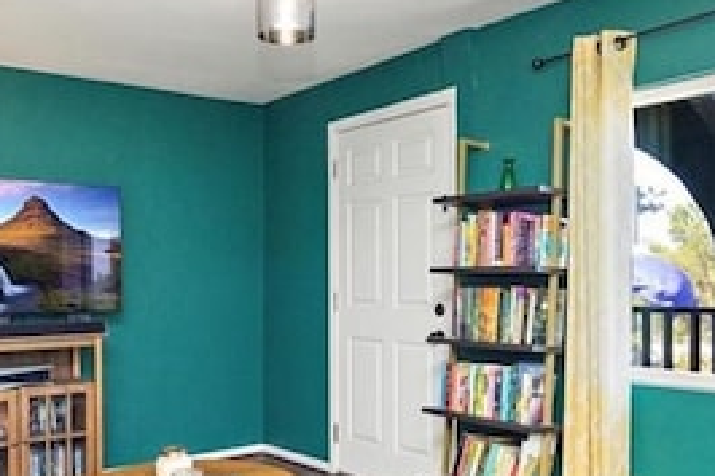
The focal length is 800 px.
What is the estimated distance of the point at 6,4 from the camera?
11.4 feet

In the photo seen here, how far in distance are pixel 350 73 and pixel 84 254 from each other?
188 cm

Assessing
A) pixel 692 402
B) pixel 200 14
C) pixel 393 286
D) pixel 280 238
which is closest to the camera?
pixel 692 402

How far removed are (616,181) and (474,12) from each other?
111 centimetres

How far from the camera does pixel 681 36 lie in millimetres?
3186

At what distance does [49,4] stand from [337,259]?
216 centimetres

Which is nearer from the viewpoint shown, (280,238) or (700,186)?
(700,186)

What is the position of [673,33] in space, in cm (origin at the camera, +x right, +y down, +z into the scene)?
(121, -78, 321)

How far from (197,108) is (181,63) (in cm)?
74

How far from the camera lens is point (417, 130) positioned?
4348 millimetres

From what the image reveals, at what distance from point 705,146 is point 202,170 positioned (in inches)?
122

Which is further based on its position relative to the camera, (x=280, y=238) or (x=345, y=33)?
(x=280, y=238)

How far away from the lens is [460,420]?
3630 millimetres

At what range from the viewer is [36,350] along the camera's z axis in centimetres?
428

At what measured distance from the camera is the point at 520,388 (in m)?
3.42

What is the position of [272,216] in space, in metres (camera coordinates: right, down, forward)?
(-0.59, -0.14, 5.41)

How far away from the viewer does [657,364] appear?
3270 mm

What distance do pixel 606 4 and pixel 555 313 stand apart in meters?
1.31

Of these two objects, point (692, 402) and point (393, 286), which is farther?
point (393, 286)

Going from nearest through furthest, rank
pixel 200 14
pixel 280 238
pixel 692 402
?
pixel 692 402 → pixel 200 14 → pixel 280 238

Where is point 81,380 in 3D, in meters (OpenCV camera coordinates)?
(-1.55, 0.80, 4.34)

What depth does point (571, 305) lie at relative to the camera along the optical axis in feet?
10.8

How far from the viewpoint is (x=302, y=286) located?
513cm
